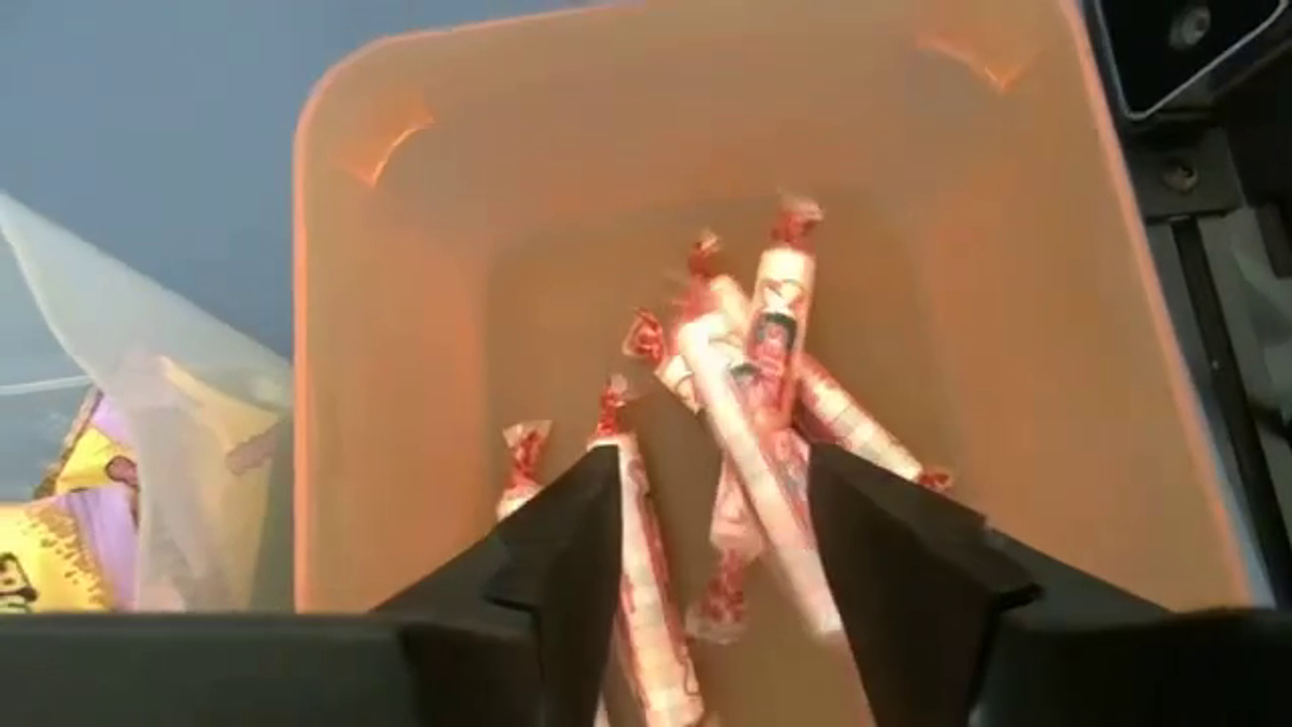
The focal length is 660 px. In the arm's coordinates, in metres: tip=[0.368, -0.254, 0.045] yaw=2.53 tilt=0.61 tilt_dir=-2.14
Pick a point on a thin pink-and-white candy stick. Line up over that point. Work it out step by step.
Thin pink-and-white candy stick: pixel (653, 649)
Going straight down, the gripper lands at: (701, 500)
Error right in the picture ≈ -0.011 m
Error up in the picture ≈ -0.032 m
Picture right, in the arm's axes = (cos(yaw), sin(yaw)) = (cos(2.53), sin(2.53)) = (-0.819, 0.574)
Picture up, in the arm's axes = (-sin(yaw), cos(yaw)) = (-0.574, -0.819)
Move = error right × picture right + error up × picture up = -0.011 × (-0.819, 0.574) + (-0.032) × (-0.574, -0.819) = (0.027, 0.020) m
Goal = tip + move = (0.368, -0.254) + (0.027, 0.020) = (0.395, -0.234) m
Length of the move = √(0.027² + 0.020²) = 0.034 m
Lined up to begin with (within 0.02 m)? 0.034 ≥ 0.02, so no
